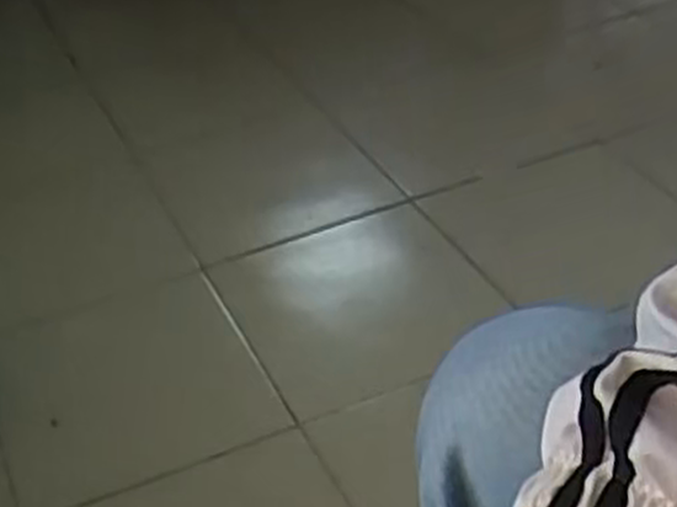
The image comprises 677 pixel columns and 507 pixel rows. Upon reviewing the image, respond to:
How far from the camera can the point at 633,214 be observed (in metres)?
1.34

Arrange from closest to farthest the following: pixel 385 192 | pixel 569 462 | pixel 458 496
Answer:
pixel 569 462
pixel 458 496
pixel 385 192

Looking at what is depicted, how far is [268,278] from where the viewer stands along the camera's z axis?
1243 mm

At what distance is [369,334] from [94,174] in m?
0.43

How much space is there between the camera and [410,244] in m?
1.29

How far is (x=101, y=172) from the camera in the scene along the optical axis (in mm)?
1354

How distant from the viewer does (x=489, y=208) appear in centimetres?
130.4

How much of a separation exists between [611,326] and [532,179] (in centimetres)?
98.3

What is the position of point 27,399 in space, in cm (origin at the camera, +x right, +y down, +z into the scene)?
(-35.9, 16.8, 109.2)

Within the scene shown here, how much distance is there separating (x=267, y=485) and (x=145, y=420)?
229 mm

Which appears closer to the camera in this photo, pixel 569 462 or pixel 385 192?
pixel 569 462

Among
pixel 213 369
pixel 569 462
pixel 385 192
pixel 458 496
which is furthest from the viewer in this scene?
pixel 385 192

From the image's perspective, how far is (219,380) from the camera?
46.48 inches

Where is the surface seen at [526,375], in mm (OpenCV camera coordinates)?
(78, 52, 415)

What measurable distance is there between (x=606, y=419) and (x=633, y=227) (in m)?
1.06

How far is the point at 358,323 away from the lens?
1259 millimetres

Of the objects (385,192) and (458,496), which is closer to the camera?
(458,496)

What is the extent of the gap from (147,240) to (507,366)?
897mm

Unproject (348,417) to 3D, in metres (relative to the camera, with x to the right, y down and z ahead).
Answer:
(0.010, 0.166, 0.978)

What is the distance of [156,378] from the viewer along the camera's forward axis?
45.62 inches

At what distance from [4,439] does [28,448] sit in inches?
1.13

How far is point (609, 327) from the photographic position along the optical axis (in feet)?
1.40

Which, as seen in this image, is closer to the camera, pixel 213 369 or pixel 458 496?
pixel 458 496
